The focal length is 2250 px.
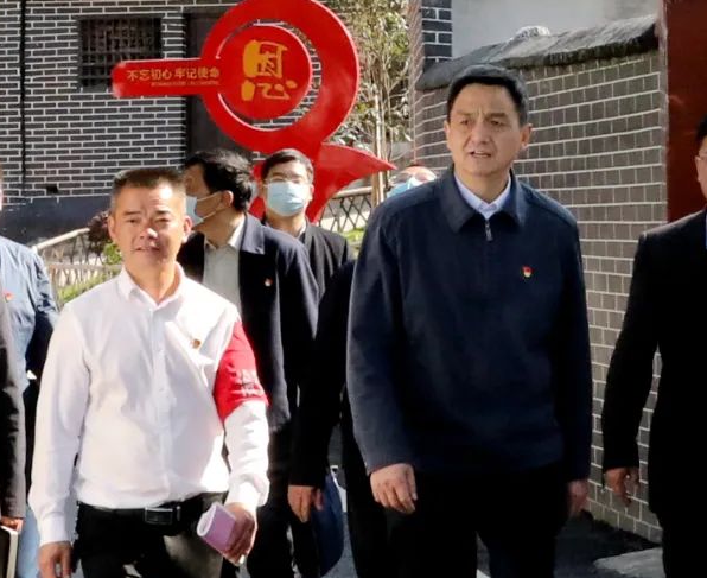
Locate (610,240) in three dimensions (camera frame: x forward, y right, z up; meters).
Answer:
(12.28, 1.40, 0.26)

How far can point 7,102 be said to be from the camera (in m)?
34.6

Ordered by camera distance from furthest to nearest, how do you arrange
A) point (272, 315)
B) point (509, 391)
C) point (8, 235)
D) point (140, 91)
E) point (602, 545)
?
point (8, 235)
point (140, 91)
point (602, 545)
point (272, 315)
point (509, 391)

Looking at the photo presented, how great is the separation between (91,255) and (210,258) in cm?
2347

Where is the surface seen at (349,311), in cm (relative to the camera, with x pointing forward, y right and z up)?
(638, -1, -6)

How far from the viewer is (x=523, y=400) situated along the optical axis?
5833mm

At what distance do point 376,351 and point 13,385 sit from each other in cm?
130

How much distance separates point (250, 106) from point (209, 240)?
5398 mm

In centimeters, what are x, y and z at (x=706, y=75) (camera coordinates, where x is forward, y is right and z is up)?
(1094, 170, 103)

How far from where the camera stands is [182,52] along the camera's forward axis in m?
34.3

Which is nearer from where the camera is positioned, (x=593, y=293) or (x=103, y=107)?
(x=593, y=293)

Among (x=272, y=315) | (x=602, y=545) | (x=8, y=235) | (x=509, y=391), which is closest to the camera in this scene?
(x=509, y=391)

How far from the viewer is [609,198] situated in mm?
12244

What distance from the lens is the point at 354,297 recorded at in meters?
6.05

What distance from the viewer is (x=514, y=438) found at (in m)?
5.81

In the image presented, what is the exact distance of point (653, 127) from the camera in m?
11.4

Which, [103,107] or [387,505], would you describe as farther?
[103,107]

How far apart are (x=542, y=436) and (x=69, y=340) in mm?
1292

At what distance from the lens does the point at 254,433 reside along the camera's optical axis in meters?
6.02

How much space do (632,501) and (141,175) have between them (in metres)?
6.15

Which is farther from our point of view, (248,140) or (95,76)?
(95,76)

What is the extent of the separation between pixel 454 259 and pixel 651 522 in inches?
224

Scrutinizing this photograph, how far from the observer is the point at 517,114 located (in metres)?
5.95
